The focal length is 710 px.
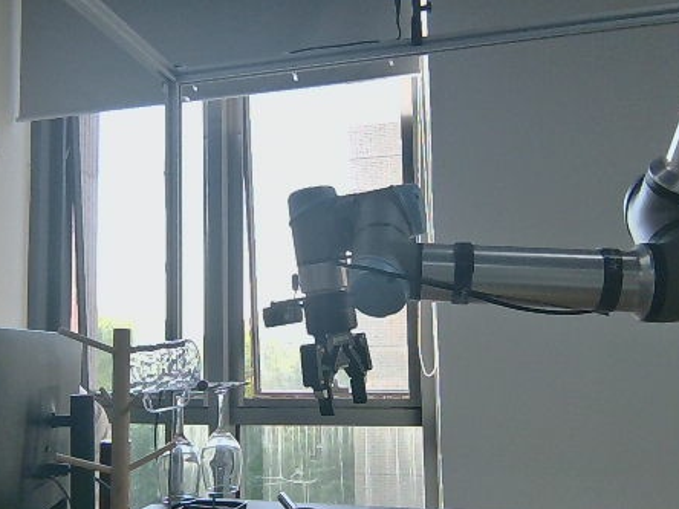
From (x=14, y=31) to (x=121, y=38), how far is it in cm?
193.7

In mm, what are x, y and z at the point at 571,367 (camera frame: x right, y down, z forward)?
(768, 378, 2417)

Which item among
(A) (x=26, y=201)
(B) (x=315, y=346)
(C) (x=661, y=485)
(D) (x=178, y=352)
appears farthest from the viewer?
(A) (x=26, y=201)

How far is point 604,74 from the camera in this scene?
8.179ft

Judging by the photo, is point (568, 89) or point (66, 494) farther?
point (568, 89)

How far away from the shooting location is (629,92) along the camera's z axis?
2473 mm

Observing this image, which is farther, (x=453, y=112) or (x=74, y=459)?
(x=453, y=112)

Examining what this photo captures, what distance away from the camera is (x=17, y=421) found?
1.069 metres

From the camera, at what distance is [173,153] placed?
156.7 centimetres

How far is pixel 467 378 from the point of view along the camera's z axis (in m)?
2.473

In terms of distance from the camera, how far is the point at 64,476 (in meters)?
1.235

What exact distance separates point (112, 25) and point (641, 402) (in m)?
1.977

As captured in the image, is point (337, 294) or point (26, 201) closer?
point (337, 294)

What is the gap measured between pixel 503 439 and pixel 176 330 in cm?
136.6

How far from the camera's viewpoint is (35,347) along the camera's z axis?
1.163 meters

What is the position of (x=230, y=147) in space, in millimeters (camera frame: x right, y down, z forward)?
(-456, -446, 2962)

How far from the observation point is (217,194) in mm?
2927

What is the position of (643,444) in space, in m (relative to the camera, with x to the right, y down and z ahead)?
(0.982, 0.617, 2.360)

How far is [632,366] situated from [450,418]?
0.612 meters

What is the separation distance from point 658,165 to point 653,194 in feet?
0.118

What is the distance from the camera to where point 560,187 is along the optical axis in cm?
248.5

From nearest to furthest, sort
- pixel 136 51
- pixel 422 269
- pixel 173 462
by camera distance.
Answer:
pixel 422 269
pixel 173 462
pixel 136 51

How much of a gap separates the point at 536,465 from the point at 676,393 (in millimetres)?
502
